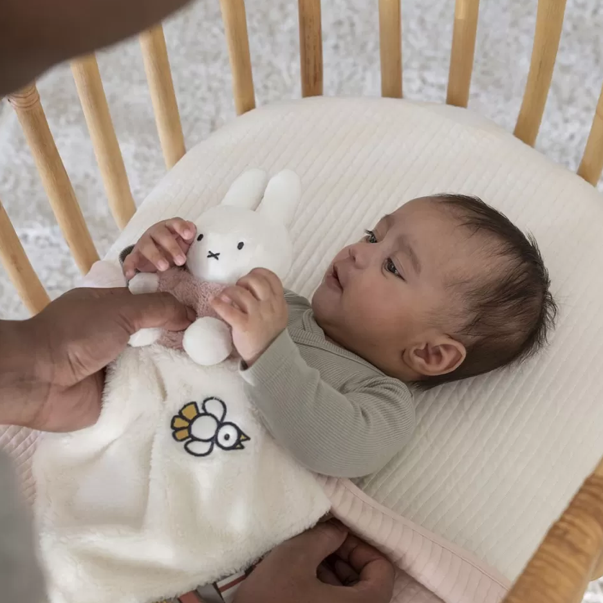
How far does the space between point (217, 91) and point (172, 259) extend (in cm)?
107

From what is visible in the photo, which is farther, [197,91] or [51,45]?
[197,91]

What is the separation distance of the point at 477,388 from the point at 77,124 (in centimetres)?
119

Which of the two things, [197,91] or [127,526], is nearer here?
[127,526]

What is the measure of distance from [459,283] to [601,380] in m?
0.24

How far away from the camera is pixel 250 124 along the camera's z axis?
42.7 inches

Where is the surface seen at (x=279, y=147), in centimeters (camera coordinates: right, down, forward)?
(-3, -23, 106)

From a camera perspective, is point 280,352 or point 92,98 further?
point 92,98

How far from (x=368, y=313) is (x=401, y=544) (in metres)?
0.25

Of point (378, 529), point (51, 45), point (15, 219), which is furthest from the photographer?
point (15, 219)

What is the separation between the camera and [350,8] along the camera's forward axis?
1.78 m

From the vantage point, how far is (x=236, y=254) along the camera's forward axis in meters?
0.69

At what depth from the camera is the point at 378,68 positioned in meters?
1.71

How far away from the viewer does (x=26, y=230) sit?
1487mm

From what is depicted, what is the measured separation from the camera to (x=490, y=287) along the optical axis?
0.77 metres

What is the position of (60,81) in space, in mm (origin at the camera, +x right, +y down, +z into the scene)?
(-582, -531, 1708)

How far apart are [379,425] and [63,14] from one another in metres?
0.55

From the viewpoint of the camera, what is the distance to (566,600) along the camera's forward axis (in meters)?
0.45

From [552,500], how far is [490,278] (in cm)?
26

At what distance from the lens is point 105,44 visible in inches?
10.7

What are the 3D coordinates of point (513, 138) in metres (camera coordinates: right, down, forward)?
(0.31, -0.24, 1.04)

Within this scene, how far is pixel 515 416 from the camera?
83 cm

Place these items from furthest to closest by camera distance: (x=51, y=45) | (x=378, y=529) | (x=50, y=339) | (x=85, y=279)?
(x=85, y=279)
(x=378, y=529)
(x=50, y=339)
(x=51, y=45)
